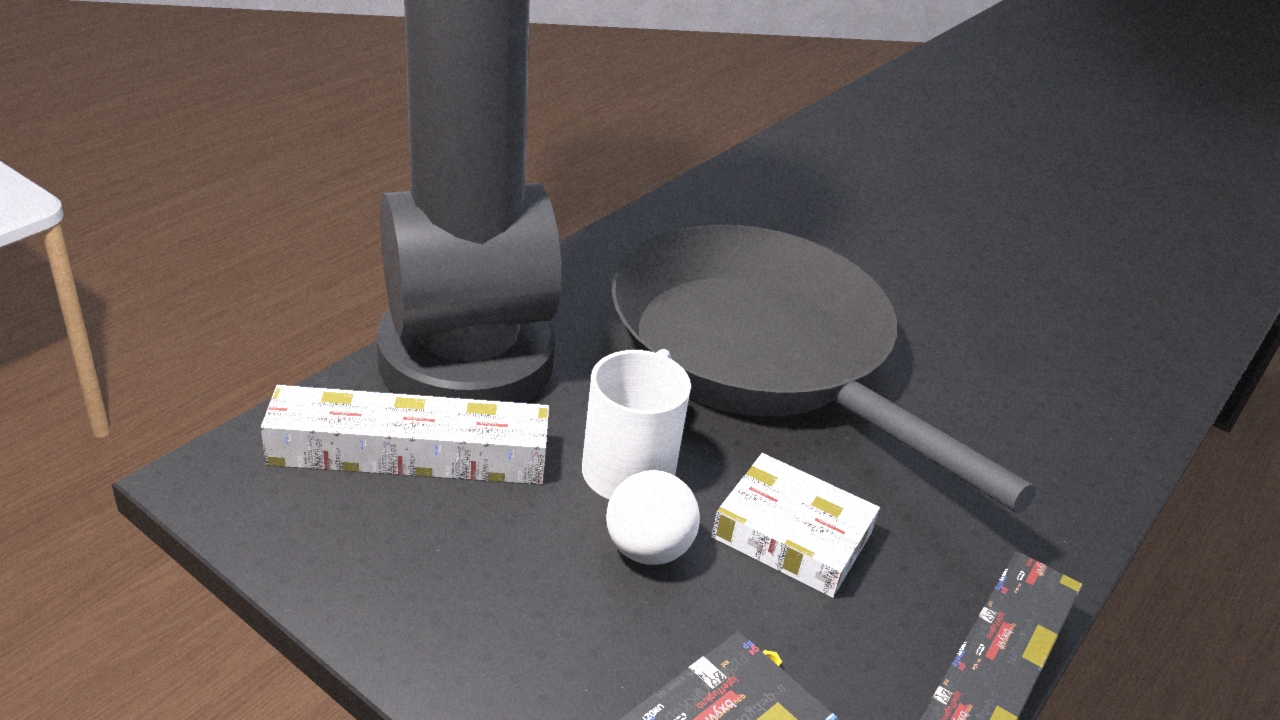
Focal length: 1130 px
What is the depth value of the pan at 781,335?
977 millimetres
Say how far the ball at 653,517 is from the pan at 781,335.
306 millimetres
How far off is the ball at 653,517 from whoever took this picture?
720 millimetres
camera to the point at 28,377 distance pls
2081 millimetres
